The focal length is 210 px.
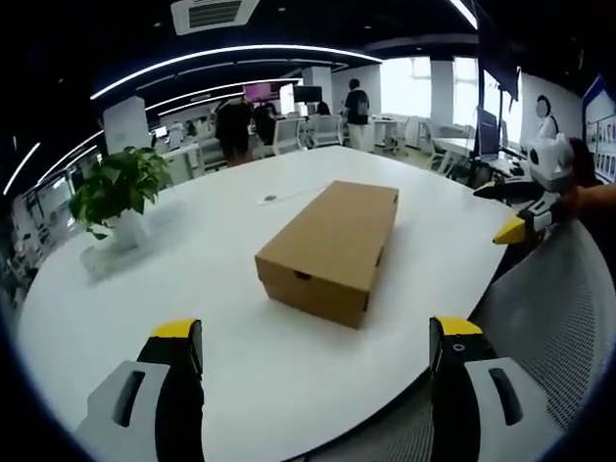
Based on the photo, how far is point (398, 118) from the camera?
14.501 ft

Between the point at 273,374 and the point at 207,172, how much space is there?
10.671ft

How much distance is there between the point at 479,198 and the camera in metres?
0.558

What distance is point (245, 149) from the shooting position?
2742mm

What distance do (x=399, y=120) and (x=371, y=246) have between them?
211.04 inches

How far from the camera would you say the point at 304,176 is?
80.3 cm

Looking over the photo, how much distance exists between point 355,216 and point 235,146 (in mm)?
2802

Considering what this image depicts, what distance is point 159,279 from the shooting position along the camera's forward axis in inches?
14.41

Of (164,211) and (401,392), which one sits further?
(164,211)

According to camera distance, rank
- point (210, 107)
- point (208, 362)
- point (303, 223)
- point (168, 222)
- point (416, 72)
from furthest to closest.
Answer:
point (210, 107)
point (416, 72)
point (168, 222)
point (303, 223)
point (208, 362)

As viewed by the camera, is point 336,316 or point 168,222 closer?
point 336,316

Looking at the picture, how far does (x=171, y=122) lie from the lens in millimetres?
4781

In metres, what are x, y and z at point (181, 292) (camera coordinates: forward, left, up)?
(0.337, 0.247, -0.118)

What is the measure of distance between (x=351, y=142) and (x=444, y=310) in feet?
12.902

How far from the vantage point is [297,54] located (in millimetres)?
4143

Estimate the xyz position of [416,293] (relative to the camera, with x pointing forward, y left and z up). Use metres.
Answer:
(0.294, -0.177, -0.102)

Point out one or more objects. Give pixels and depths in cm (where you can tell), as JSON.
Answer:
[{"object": "closed brown cardboard shoe box", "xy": [329, 250], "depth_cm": 27.1}, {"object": "round white table", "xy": [221, 369], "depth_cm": 21.6}, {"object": "office", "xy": [290, 119], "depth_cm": 246.6}, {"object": "potted green plant", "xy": [118, 190]}]

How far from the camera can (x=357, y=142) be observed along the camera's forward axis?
11.761 ft
